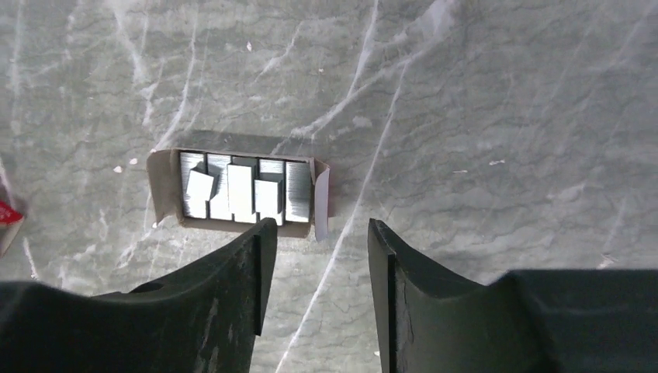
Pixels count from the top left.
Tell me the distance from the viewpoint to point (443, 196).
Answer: About 6.6 inches.
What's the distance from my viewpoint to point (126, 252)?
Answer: Around 7.7 inches.
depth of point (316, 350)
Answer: Looks like 8.0 inches.
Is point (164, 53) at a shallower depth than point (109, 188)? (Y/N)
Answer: Y
